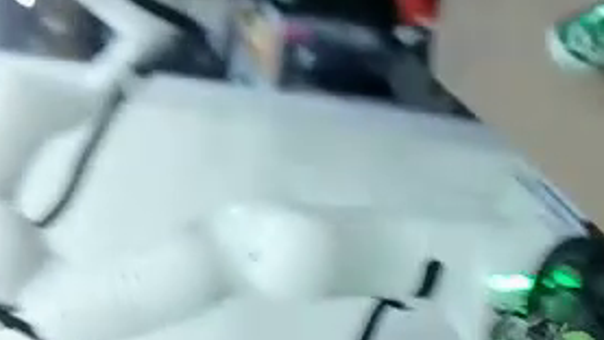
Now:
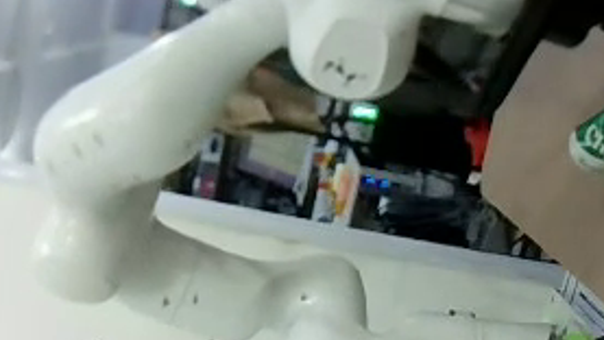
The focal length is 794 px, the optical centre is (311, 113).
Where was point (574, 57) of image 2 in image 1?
out of view
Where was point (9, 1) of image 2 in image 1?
out of view
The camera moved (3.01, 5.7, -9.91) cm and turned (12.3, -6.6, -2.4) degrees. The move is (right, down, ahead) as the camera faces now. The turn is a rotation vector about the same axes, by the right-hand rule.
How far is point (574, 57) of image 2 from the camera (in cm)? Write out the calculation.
In image 1: out of view, so can't triangulate
Depth by eye ≈ 85.1 cm
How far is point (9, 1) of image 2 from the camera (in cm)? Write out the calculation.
In image 1: out of view, so can't triangulate
Depth by eye ≈ 300.3 cm
